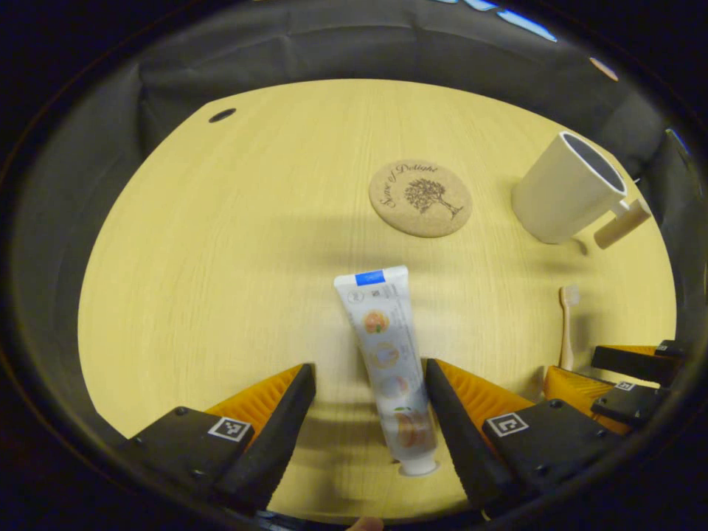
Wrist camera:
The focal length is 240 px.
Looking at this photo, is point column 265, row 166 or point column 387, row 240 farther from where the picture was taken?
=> Point column 265, row 166
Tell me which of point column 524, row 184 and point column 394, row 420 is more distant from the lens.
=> Point column 524, row 184
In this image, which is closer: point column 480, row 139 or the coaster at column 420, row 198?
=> The coaster at column 420, row 198
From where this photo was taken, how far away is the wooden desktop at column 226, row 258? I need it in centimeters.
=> 19 centimeters
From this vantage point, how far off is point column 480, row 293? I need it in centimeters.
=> 17 centimeters
